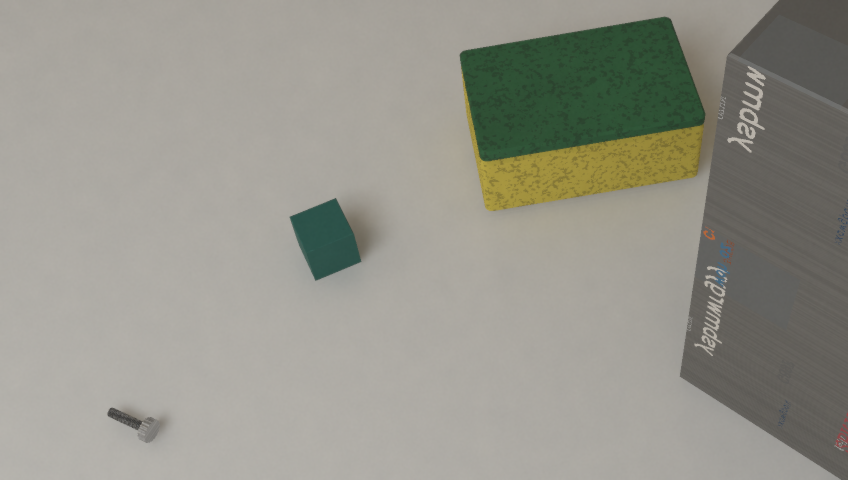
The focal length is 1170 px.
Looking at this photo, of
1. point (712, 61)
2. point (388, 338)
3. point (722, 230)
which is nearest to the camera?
point (722, 230)

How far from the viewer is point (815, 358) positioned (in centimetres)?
37.4

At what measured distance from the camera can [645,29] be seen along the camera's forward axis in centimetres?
49.8

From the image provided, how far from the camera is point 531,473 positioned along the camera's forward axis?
0.430 metres

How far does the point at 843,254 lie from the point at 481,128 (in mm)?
182

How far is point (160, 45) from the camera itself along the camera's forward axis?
58.4cm

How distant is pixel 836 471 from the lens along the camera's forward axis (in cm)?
41.3

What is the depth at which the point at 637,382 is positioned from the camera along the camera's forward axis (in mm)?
447

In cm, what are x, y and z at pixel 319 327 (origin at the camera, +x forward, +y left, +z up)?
(47.7, 4.3, -3.6)

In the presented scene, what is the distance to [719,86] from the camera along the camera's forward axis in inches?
20.83

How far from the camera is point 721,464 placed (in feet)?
1.391

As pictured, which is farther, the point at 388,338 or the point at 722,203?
the point at 388,338

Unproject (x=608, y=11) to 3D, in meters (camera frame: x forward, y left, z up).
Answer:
(0.564, -0.089, 0.111)

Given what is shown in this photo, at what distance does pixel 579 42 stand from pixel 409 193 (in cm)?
9.8

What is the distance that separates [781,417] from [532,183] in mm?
140

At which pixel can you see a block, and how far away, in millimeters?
(325, 239), 476 millimeters

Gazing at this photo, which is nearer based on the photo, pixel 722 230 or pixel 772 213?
pixel 772 213
